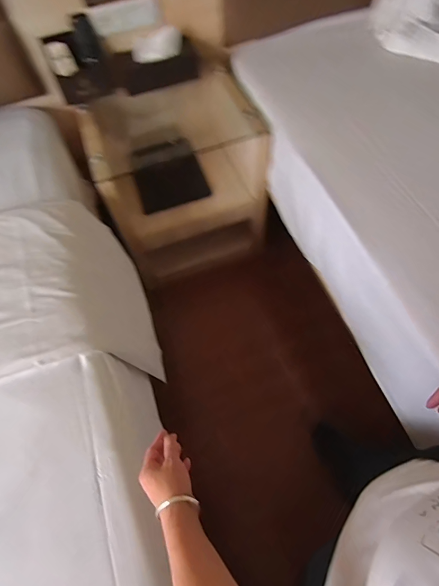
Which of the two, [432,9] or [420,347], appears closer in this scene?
[420,347]

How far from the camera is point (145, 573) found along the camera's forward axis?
0.505 m

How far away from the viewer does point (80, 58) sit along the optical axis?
3.467ft

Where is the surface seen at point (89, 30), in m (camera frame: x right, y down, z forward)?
(-0.381, -0.766, 1.034)

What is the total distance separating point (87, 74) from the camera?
1088mm

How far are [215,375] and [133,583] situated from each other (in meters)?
0.657

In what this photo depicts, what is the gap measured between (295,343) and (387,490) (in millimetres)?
800

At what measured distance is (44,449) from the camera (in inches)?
23.46

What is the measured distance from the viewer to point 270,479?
3.264ft

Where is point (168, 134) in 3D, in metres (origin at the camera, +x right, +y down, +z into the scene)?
(-0.198, -0.609, 1.363)

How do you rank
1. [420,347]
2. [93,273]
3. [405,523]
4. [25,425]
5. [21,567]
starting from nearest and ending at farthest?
[405,523]
[21,567]
[25,425]
[420,347]
[93,273]

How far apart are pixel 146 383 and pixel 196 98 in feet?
3.255

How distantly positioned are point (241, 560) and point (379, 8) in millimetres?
1668

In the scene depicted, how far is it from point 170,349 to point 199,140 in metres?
0.827

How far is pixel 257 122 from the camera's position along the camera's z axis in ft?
3.413

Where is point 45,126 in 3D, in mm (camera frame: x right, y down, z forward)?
(-525, -502, 1071)

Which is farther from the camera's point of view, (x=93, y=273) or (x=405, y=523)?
(x=93, y=273)

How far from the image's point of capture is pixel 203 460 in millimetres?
1004

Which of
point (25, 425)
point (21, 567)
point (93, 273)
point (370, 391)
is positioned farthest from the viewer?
point (370, 391)

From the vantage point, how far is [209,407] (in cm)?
108.8

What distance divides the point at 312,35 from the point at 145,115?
629 millimetres

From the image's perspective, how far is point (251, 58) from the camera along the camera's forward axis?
1238 mm

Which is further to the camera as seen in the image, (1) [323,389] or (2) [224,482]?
(1) [323,389]
